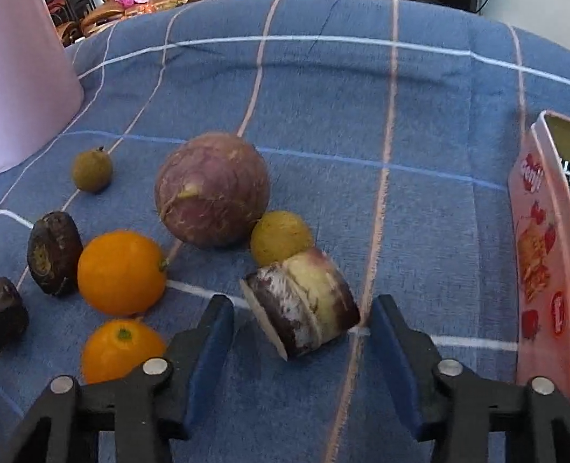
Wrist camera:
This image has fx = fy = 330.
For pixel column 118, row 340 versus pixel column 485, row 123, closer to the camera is pixel column 118, row 340.
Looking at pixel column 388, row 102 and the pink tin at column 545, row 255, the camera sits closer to the pink tin at column 545, row 255.
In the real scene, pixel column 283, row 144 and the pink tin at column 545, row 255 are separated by 149 millimeters, point to point.
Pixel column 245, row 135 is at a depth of 198 millimeters.
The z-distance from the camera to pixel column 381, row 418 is 99 millimeters.
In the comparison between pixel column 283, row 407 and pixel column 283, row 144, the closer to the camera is pixel column 283, row 407.
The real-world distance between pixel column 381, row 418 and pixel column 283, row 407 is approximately 34 millimeters.
